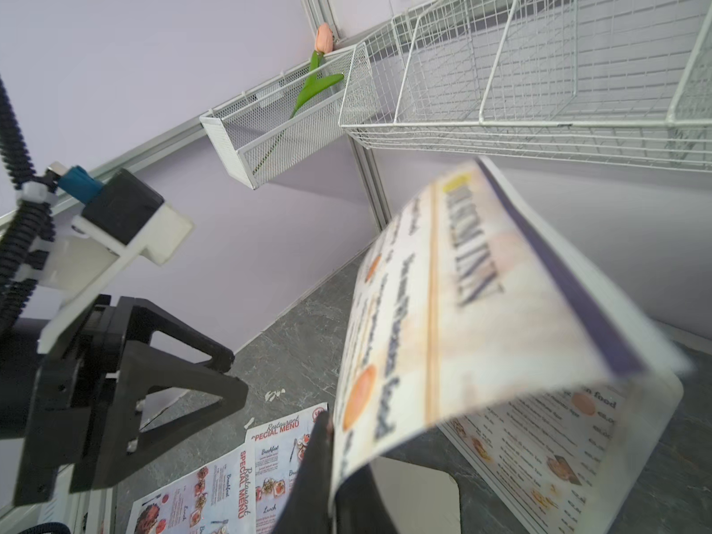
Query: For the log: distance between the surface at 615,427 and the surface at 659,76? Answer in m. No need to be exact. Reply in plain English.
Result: About 0.29 m.
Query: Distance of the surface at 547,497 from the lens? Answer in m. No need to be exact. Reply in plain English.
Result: I'd estimate 0.27 m.
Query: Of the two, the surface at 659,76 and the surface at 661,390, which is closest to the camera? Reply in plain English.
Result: The surface at 661,390, by the look of it.
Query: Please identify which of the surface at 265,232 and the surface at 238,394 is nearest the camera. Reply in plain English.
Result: That would be the surface at 238,394.
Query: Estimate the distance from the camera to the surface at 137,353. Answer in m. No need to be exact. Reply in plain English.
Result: 0.14 m or so.
